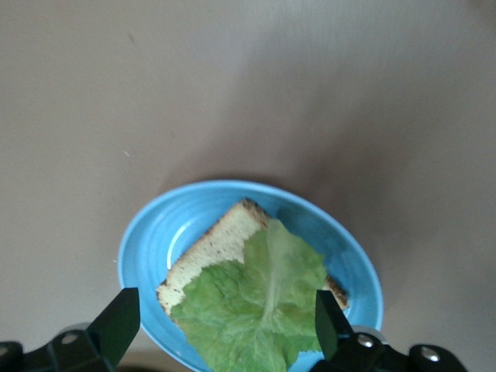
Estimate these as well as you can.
- Direction in the image for moving the lettuce to the bread slice? Answer up or down.
- up
- After a forward step of 0.1 m, would the gripper's fingertips sit beyond the bread slice?
- yes
